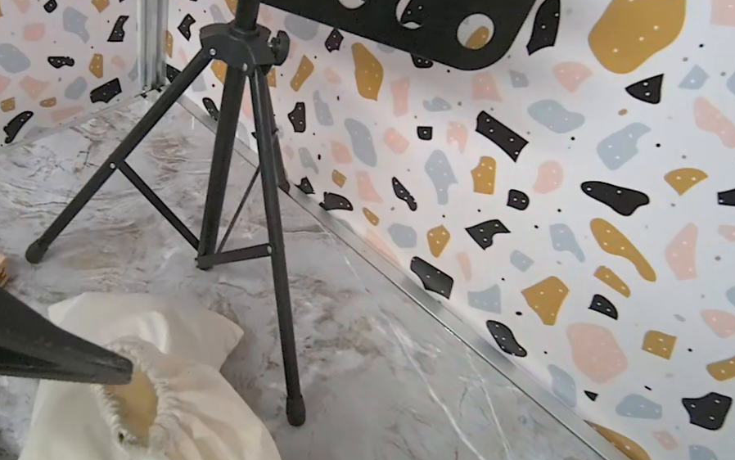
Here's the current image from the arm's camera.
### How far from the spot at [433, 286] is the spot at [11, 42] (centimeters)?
~62.4cm

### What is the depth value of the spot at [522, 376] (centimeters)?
The spot at [522, 376] sits about 67.1cm away.

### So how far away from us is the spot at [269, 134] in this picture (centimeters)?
Estimated at 45.7cm.

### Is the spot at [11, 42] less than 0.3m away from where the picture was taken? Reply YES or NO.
NO

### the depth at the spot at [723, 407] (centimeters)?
It's about 58.8cm away.

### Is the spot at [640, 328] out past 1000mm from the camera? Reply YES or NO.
NO

